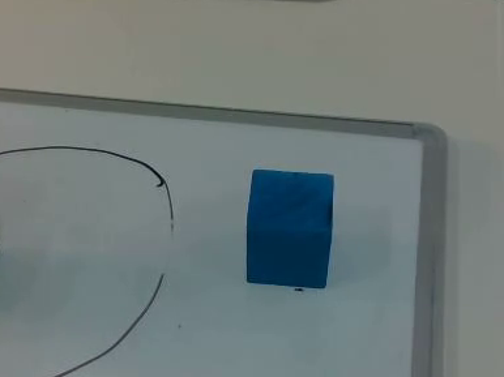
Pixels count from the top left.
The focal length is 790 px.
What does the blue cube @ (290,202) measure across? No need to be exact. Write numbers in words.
five centimetres
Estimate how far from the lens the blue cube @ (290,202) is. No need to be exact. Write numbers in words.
forty-six centimetres
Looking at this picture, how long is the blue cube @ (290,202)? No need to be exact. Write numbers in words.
seven centimetres
